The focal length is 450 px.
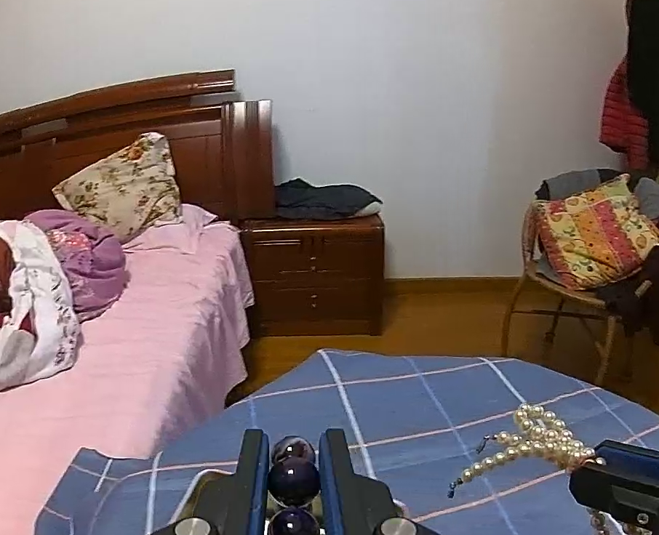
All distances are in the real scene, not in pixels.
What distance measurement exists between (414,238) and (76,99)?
5.449 ft

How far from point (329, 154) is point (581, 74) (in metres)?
1.40

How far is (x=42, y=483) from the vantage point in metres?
0.46

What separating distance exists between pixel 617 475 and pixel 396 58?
1.99 metres

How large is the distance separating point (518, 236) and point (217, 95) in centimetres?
157.7

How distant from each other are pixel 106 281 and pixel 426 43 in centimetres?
165.8

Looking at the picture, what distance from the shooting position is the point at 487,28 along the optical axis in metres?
1.81

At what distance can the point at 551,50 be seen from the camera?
1.86 meters

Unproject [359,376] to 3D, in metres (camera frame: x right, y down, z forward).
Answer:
(0.033, 0.114, 0.465)

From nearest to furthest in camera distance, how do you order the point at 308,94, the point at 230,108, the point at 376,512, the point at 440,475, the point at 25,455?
the point at 376,512 < the point at 440,475 < the point at 25,455 < the point at 230,108 < the point at 308,94

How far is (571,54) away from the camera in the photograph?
186.5 centimetres

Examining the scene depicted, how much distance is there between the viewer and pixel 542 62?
6.159 feet

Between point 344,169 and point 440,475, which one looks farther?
point 344,169

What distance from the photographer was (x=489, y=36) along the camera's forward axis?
5.994 ft

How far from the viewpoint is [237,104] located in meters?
1.67

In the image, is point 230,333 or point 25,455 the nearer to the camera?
point 25,455

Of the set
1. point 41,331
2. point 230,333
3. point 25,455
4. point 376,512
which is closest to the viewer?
point 376,512

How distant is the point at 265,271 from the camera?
1.67 metres

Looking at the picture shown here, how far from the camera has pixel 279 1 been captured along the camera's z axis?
170.6cm

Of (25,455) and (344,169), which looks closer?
(25,455)

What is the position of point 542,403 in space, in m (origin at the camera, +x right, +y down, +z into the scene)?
(0.228, 0.135, 0.419)

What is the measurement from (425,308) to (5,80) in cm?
232.1

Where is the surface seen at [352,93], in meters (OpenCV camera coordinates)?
(0.111, -0.770, 1.872)
